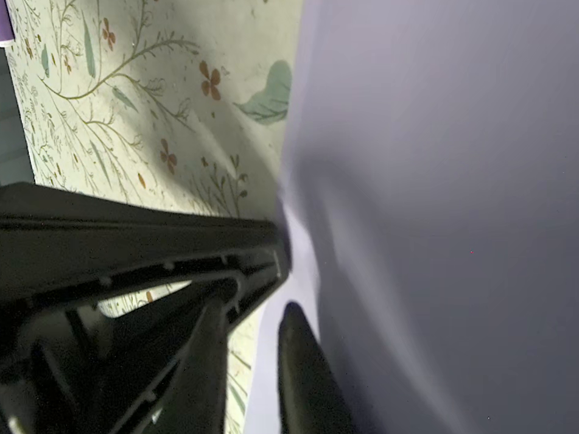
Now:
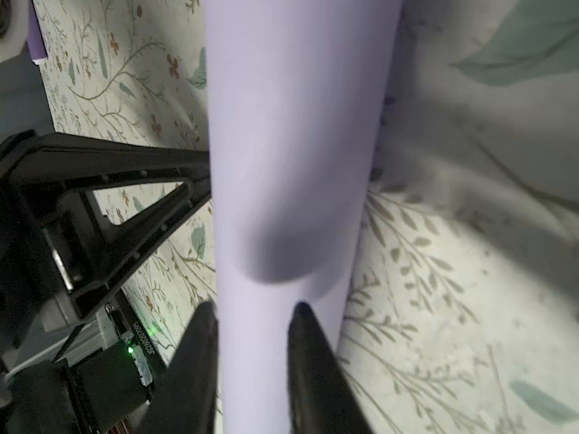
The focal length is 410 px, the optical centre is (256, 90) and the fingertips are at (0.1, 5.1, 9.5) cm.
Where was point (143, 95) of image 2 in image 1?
[151, 110]
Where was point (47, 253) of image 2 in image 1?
out of view
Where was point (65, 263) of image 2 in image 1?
[28, 429]
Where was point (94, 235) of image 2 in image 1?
[77, 347]
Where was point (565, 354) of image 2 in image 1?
out of view
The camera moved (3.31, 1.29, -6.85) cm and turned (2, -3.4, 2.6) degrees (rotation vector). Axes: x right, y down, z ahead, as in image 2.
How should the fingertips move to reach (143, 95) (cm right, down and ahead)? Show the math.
Match in image 1: (151, 110)
Lens distortion: small
Without the rotation = (151, 110) rotated by (-2, 3.4, -2.6) degrees = (178, 128)
Disparity in x = 178 - 143 = 35 px
Pixels from centre = 178 - 256 = -78 px
Depth = (focal length · move right - pixels from centre · move ahead) / disparity = (410 · 3.31 - (-78) · (-6.85)) / 35 = (1357.1 - 534.3) / 35 = 822.8 / 35 = 23.5 cm
Right of the camera = (x - centre x) · depth / focal length = (143 - 256) · 23.5 / 410 = -6.5 cm
Down from the camera = (y - centre y) · depth / focal length = (95 - 90) · 23.5 / 410 = 0.3 cm
Offset = (right, down, depth) - fingertips = (-6.5, 0.3, 23.5) - (0.1, 5.1, 9.5) = (-6.6, -4.8, 14.0) cm
Between the fingers? no
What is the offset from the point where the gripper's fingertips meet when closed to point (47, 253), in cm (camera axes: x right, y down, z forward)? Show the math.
Match in image 1: out of view, so can't triangulate
Depth ≈ 15.0 cm
Right of the camera ≈ -7.7 cm
Down from the camera ≈ 5.6 cm
Offset = (right, down, depth) - fingertips = (-7.7, 5.6, 15.0) - (0.1, 5.1, 9.5) = (-7.8, 0.5, 5.5) cm
Between the fingers? no
